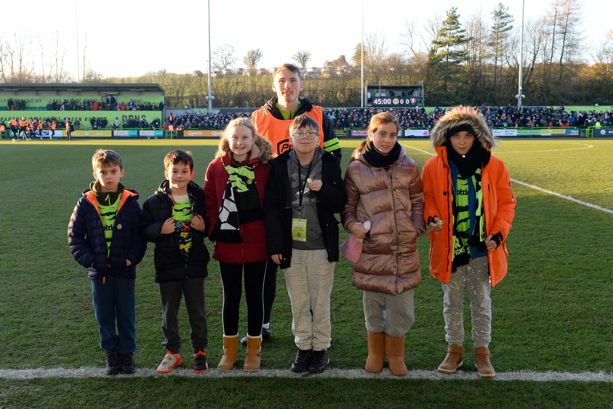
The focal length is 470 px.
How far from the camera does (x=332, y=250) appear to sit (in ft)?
10.4

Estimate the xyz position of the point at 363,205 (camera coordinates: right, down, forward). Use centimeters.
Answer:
(39, 1, 325)

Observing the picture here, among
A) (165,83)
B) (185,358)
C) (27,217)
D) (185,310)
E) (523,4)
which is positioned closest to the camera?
(185,358)

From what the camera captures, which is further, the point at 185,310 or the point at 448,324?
the point at 185,310

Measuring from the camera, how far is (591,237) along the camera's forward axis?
6.39m

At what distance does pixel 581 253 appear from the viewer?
5695mm

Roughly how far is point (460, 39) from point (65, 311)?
61176mm

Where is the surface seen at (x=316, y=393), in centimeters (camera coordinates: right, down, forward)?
(6, 116, 291)

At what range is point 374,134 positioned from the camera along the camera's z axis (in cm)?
317

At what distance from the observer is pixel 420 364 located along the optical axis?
10.7 ft

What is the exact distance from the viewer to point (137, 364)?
3.27m

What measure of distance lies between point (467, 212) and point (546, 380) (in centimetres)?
115

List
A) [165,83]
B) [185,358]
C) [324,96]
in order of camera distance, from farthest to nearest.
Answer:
[165,83]
[324,96]
[185,358]

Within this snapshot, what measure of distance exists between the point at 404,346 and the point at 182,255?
5.31 feet

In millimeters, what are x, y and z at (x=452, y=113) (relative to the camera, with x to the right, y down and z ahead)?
(1011, -628, 3277)

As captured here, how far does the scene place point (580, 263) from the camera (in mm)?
5312

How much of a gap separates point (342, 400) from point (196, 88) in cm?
6365

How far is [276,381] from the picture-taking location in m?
3.07

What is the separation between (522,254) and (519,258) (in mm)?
200

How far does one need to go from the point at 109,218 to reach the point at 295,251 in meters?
1.28

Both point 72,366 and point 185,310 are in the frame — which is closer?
point 72,366

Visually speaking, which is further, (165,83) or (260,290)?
(165,83)

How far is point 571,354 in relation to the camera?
10.8 feet
